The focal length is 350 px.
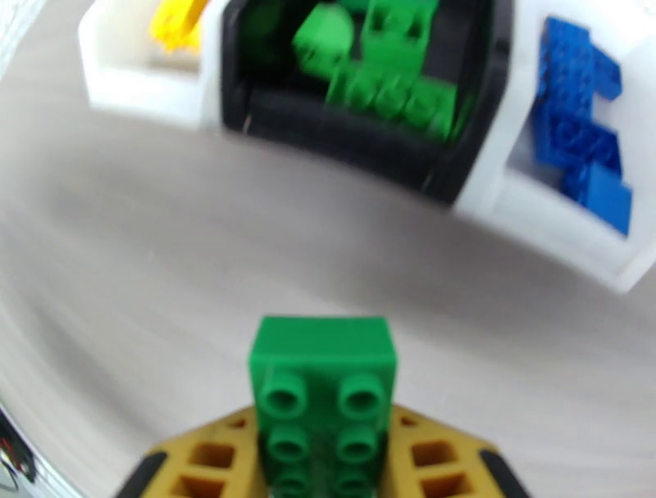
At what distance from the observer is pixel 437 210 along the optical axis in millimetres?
176

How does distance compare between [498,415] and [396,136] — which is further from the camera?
[498,415]

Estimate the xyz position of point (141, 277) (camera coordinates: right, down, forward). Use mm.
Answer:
(-118, 17, 196)

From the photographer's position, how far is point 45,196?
0.22 meters

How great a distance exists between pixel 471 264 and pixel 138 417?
23.7 centimetres

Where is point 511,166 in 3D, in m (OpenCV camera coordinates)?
(0.105, -0.048, 0.169)

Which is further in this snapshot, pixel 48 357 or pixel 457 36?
pixel 48 357

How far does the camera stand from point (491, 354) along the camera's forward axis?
0.548 feet

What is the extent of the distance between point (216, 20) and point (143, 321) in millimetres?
178

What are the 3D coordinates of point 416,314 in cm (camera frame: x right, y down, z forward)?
(4.7, 3.3, 17.4)

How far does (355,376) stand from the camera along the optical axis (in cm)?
6.5

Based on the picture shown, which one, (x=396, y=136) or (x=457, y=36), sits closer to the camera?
(x=396, y=136)

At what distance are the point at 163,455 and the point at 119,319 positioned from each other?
0.568 feet

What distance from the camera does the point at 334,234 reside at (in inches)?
7.17

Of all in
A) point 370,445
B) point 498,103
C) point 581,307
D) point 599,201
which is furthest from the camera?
point 581,307

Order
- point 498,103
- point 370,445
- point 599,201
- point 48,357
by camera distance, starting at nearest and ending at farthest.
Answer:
point 370,445, point 498,103, point 599,201, point 48,357

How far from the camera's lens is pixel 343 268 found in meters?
0.18

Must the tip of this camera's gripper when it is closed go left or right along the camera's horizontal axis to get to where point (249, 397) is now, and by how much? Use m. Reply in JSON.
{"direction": "left", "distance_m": 0.047}

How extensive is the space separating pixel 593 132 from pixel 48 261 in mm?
402

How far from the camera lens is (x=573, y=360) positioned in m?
0.16

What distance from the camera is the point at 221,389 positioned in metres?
0.18

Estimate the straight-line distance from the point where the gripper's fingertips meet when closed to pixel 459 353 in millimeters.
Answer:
106

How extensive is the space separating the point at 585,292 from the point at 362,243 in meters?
0.14

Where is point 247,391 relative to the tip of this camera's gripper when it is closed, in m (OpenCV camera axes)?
(-0.048, 0.031, 0.093)

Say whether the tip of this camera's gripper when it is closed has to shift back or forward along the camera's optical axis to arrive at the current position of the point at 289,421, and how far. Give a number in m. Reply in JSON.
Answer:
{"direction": "back", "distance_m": 0.021}

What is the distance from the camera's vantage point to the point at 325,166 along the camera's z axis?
7.29 inches

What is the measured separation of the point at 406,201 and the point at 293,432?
0.454ft
